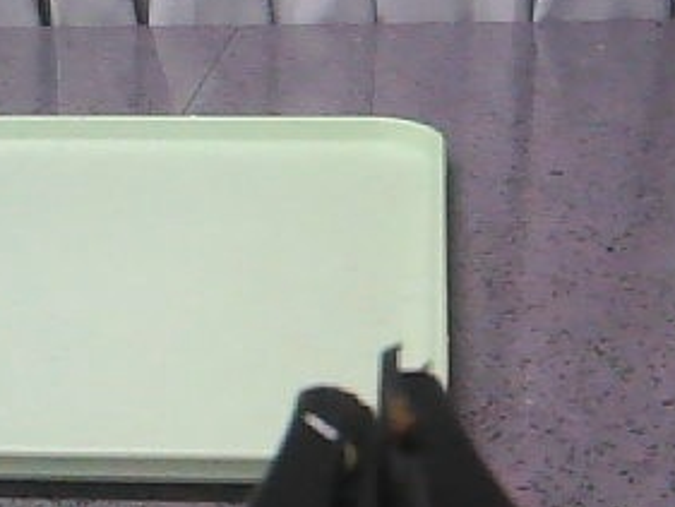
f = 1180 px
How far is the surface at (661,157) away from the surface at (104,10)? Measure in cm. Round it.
Straight line: 41 centimetres.

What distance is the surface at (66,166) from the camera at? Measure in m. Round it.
It's roughly 0.51 metres from the lens.

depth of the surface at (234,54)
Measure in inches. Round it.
27 inches or so.

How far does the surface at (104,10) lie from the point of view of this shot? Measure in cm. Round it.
Roughly 77 centimetres.

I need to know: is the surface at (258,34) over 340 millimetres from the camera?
yes

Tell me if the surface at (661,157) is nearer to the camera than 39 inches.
yes

